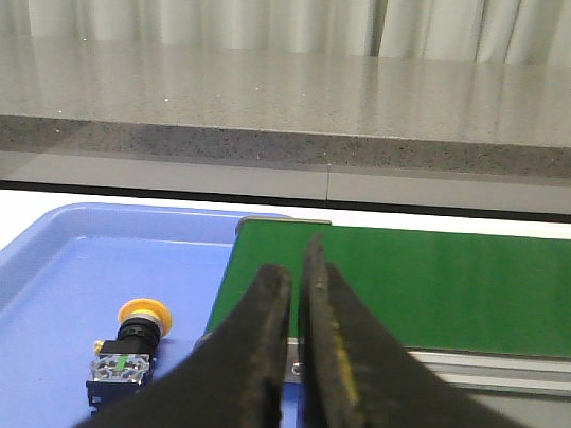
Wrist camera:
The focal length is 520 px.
The distance from the camera to the blue tray at (23, 297) is 17.5 in.
The button at (130, 349) is at a depth of 14.0 in.
Pixel (40, 237) appears at a camera distance of 19.3 in.
The depth of pixel (37, 9) is 43.3 in.
distance from the button at (130, 349) to the blue tray at (23, 297) is roughly 5.8 in
In camera coordinates, pixel (407, 328) has a depth of 12.7 in.
